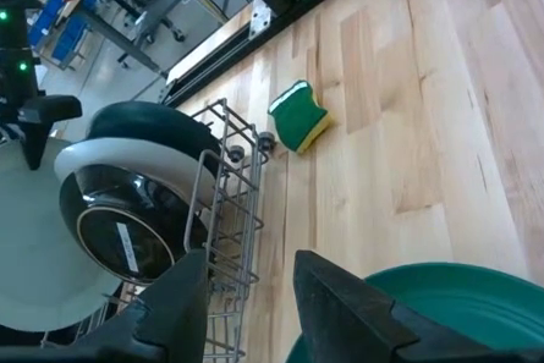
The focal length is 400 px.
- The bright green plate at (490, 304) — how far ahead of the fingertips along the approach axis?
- Looks like 0.138 metres.
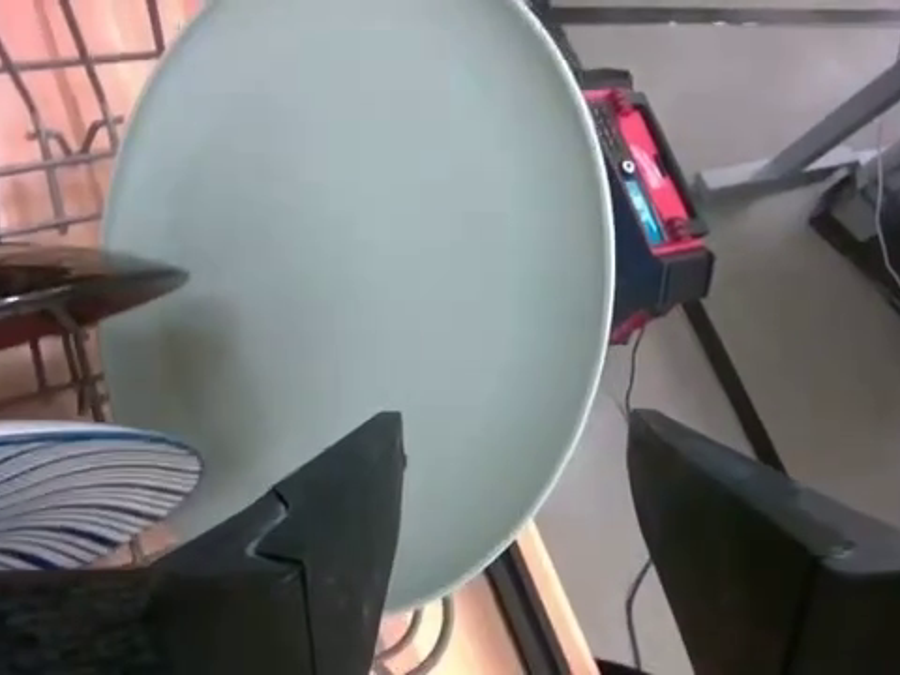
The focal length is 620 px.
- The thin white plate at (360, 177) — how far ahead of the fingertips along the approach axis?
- Looks like 0.141 metres.
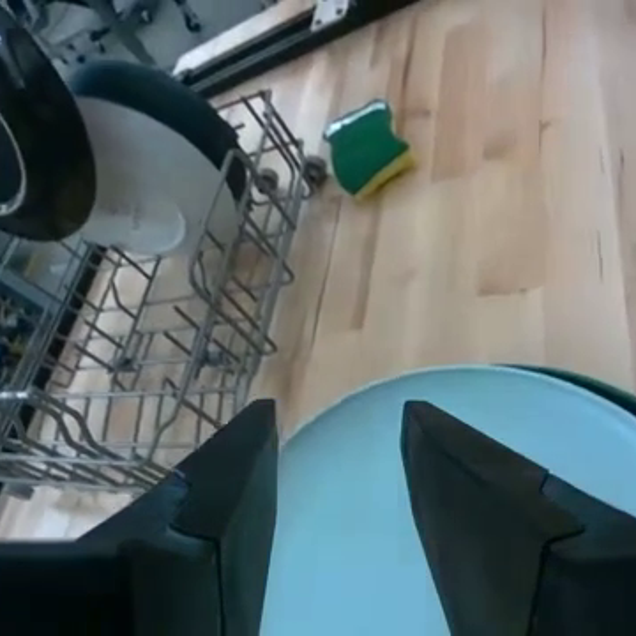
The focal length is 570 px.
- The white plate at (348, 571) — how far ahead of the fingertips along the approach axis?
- Looks like 0.155 metres.
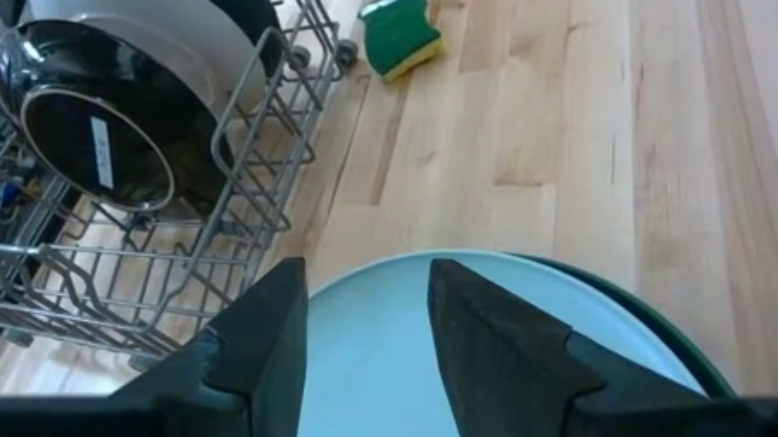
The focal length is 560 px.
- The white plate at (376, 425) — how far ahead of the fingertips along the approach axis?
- Looks like 0.154 metres.
